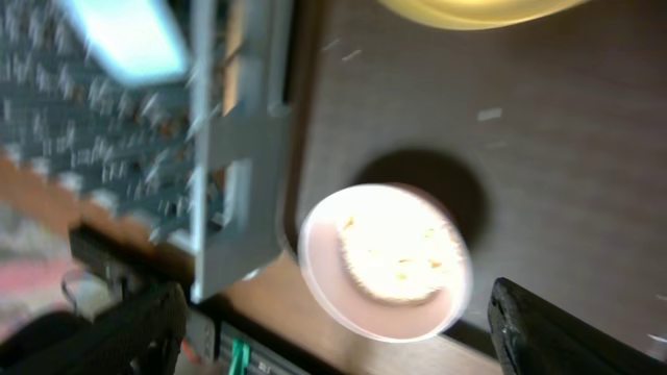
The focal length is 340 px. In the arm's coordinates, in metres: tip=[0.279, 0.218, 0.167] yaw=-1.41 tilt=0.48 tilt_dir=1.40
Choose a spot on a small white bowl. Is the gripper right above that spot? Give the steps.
Small white bowl: pixel (390, 323)
Going straight down, the gripper lands at: (439, 176)
Error right in the picture ~ -0.021 m
Error up in the picture ~ -0.113 m
Picture right, in the arm's axes = (cos(yaw), sin(yaw)) = (cos(-1.41), sin(-1.41)) = (0.160, -0.987)
Picture up, in the arm's axes = (-sin(yaw), cos(yaw)) = (0.987, 0.160)
Move = error right * picture right + error up * picture up = -0.021 * (0.160, -0.987) + (-0.113) * (0.987, 0.160) = (-0.115, 0.003) m
Goal = tip + move = (0.279, 0.218) + (-0.115, 0.003) = (0.164, 0.221) m
Length of the move = sqrt((-0.115)**2 + 0.003**2) = 0.115 m
Lined up (within 0.02 m)? 0.115 >= 0.02, so no
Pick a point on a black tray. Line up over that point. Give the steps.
Black tray: pixel (545, 171)
Going straight down, the gripper lands at: (439, 176)
Error right in the picture ~ 0.066 m
Error up in the picture ~ 0.011 m
Picture right, in the arm's axes = (cos(yaw), sin(yaw)) = (cos(-1.41), sin(-1.41)) = (0.160, -0.987)
Picture up, in the arm's axes = (-sin(yaw), cos(yaw)) = (0.987, 0.160)
Move = error right * picture right + error up * picture up = 0.066 * (0.160, -0.987) + 0.011 * (0.987, 0.160) = (0.021, -0.063) m
Goal = tip + move = (0.279, 0.218) + (0.021, -0.063) = (0.300, 0.155) m
Length of the move = sqrt(0.021**2 + (-0.063)**2) = 0.066 m
Lined up before the move (within 0.02 m)? 0.066 >= 0.02, so no
